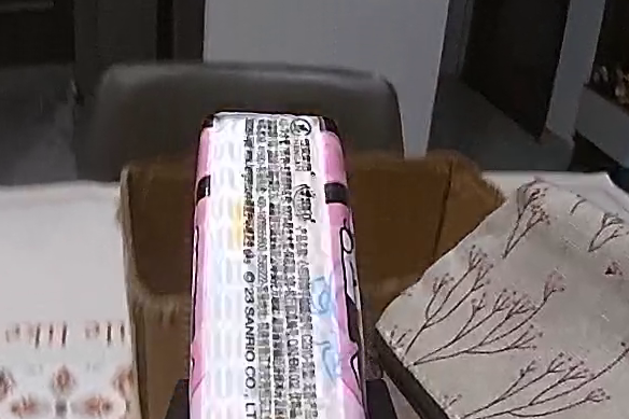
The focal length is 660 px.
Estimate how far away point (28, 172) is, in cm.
223.7
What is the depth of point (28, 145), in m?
2.431
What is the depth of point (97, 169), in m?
0.740
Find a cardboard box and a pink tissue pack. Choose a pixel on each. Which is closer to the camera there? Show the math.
Cardboard box: at (415, 206), depth ≈ 46.5 cm
Pink tissue pack: at (277, 333), depth ≈ 9.1 cm
Compare the depths: 9.1 < 46.5
Answer: pink tissue pack
